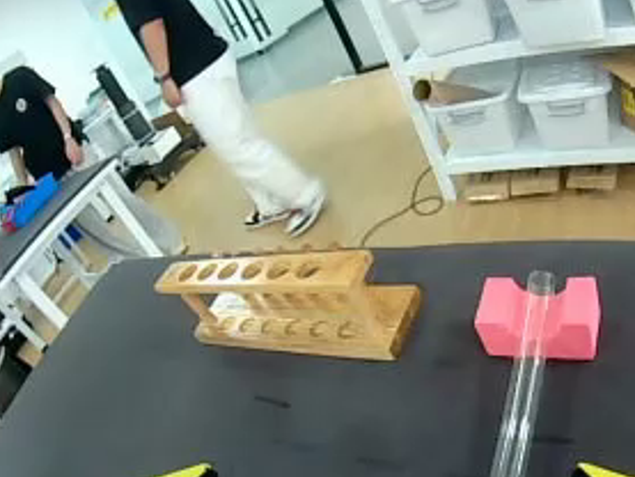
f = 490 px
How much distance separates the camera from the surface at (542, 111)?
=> 1389 mm
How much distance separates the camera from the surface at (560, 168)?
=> 1619 mm
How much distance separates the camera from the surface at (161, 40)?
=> 1585 mm
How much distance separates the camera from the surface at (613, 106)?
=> 1420 mm
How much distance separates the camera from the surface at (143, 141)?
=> 4133 mm
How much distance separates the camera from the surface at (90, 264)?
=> 3508 mm
